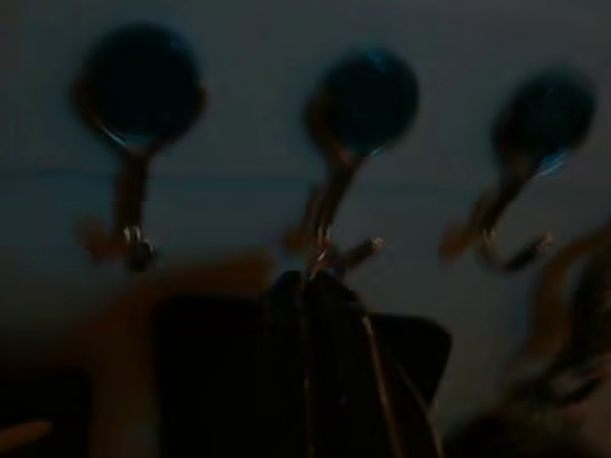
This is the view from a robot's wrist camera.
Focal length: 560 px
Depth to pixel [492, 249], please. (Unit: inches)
Somewhere near 5.5in.
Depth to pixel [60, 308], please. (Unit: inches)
Somewhere near 4.4in.
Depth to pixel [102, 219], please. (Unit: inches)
Somewhere near 4.1in.
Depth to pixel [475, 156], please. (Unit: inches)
Somewhere near 4.9in.
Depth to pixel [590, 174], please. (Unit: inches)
Somewhere near 5.4in.
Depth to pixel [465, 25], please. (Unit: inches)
Somewhere near 4.3in.
